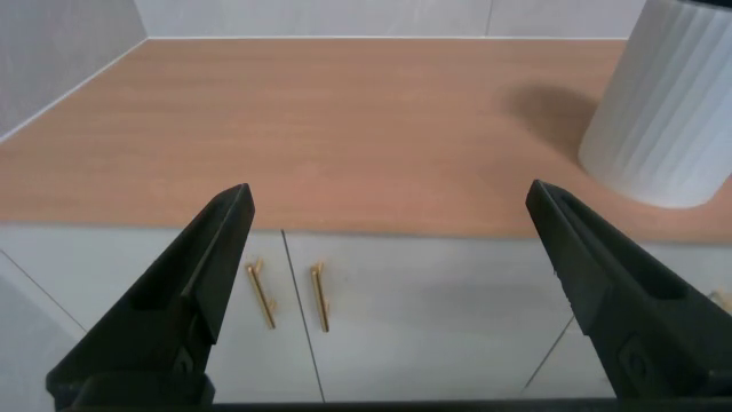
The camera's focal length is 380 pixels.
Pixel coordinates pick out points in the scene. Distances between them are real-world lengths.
How much distance lies between the point at (435, 188) and the point at (706, 181), point to point? No need to be exact. -> 0.28 m.
Report the depth value at the point at (28, 120). No need to be exact. -> 0.59 m.
Say how far the point at (303, 153) is from the point at (37, 256). No need to be exact. -> 0.37 m.
Guess how far the point at (303, 153) is from the lens. No need to be exact. -> 0.51 m.
Along the viewing direction, how far away is the point at (706, 181)? No need to be exact. -> 0.38 m.
Which object, the point at (435, 188) or the point at (420, 350), has more distance to the camera? -> The point at (420, 350).
1 m — is the point at (37, 256) closer than that to the camera? -> Yes.
If I'm looking through this camera, how far away is the point at (122, 201)? No need to be exact. -> 0.44 m.
